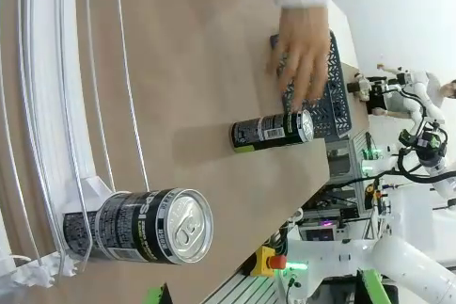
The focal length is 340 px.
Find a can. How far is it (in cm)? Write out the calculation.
Pixel: (283, 129)
Edge pixels: (232, 138), (312, 124)
Apparent size = √((312 − 232)² + (138 − 124)²) = 81 px
True size ≈ 14.4 cm
Distance from the camera = focal length × true size ÷ apparent size = 340 × 14.4 ÷ 81 = 60.4 cm
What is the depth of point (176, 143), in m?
0.465
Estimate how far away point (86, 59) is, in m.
0.329
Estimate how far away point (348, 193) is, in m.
2.831
